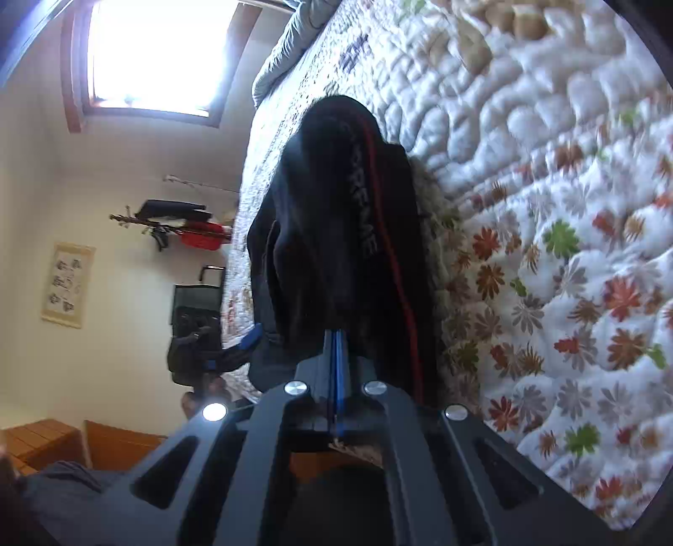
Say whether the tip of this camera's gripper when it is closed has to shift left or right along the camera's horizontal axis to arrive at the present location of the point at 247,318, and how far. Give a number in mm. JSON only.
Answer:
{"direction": "left", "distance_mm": 198}

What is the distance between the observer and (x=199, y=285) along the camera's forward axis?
2333mm

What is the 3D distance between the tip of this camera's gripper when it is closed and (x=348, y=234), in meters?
0.056

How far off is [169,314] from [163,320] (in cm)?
9.3

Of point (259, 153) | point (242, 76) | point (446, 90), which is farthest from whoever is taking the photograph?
point (242, 76)

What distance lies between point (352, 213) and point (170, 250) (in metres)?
2.808

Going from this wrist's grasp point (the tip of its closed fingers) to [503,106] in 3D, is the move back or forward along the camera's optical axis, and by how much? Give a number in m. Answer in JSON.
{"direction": "back", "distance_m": 0.056}

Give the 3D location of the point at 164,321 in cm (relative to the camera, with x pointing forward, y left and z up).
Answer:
(212.1, 172.7, -45.8)

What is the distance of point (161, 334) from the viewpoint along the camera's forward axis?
2.077 m

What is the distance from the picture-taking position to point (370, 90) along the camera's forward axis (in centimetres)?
17.0

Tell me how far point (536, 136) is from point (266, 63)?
1.419 meters

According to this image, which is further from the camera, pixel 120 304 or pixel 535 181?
pixel 120 304

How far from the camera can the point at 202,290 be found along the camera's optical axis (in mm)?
2323

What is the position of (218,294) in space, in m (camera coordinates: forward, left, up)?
(2.344, 1.171, -0.184)

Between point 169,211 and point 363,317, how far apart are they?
2.531m

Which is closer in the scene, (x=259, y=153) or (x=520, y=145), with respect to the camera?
(x=520, y=145)

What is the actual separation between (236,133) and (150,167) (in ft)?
3.918

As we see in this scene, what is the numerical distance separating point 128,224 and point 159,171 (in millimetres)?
747

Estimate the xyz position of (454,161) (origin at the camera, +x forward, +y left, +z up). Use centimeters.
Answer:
(10.4, -5.4, 5.3)

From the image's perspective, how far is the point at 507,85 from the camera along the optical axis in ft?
0.219

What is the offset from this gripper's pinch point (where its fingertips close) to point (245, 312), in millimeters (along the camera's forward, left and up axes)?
(433, 214, -48)

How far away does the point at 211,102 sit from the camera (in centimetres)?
175.7

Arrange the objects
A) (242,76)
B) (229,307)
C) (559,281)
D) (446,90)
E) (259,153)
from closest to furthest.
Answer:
1. (559,281)
2. (446,90)
3. (229,307)
4. (259,153)
5. (242,76)

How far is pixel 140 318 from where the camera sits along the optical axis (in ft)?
6.524

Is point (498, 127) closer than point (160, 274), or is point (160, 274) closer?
point (498, 127)

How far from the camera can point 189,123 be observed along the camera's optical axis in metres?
1.908

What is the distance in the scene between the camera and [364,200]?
0.388ft
